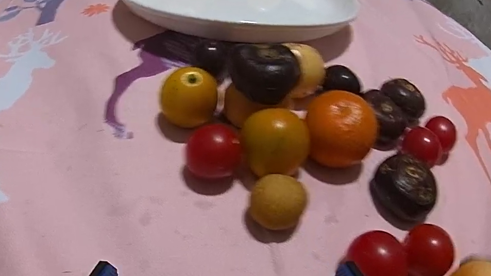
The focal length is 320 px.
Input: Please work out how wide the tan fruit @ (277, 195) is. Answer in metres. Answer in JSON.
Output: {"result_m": 0.03}
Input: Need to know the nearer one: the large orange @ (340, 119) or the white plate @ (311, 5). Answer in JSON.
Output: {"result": "large orange"}
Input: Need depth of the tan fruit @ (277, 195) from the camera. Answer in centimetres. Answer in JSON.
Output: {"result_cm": 14}
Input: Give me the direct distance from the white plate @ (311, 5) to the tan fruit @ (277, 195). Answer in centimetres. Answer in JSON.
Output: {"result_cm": 29}
